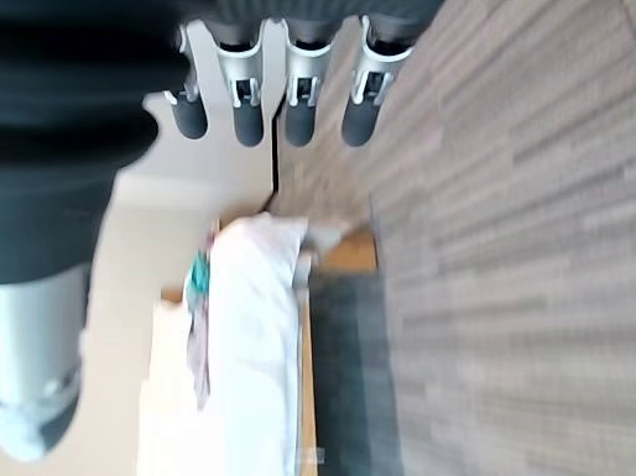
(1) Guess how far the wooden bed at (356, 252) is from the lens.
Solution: Roughly 1.329 m.
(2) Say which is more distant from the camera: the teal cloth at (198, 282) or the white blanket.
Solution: The teal cloth.
